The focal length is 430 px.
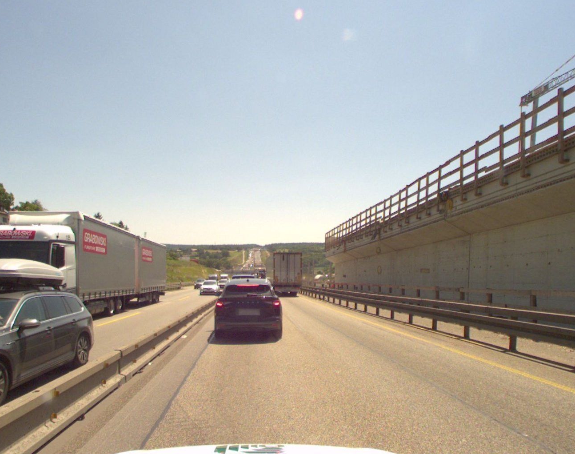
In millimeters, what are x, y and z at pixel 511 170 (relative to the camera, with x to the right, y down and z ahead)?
(7096, -1681, 15156)

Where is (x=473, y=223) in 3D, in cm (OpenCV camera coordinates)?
(732, -4, 1835)

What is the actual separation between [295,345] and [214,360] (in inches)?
93.1

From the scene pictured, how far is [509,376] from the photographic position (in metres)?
6.85

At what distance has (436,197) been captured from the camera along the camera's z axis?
20696mm

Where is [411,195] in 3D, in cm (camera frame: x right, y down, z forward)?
(624, -145, 2352)

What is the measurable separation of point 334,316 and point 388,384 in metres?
12.3

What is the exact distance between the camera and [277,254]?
39.3m

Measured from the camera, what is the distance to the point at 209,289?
41095 millimetres

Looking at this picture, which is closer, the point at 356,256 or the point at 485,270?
the point at 485,270

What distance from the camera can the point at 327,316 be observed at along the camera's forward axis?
60.4 feet

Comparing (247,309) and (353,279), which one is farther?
(353,279)

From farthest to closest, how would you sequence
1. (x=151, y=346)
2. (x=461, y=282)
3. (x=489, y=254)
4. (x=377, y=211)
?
(x=377, y=211) → (x=461, y=282) → (x=489, y=254) → (x=151, y=346)

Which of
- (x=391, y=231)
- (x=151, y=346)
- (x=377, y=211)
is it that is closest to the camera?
(x=151, y=346)

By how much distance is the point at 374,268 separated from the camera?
33.8 meters

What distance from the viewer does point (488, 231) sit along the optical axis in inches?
721

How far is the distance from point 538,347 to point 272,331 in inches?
233

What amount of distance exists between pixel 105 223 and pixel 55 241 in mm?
4386

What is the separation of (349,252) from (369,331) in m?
25.3

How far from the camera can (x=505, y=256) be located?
17.0m

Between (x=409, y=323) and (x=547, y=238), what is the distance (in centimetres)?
499

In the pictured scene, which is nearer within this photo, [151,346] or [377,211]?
[151,346]

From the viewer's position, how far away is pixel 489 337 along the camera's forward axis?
37.6ft
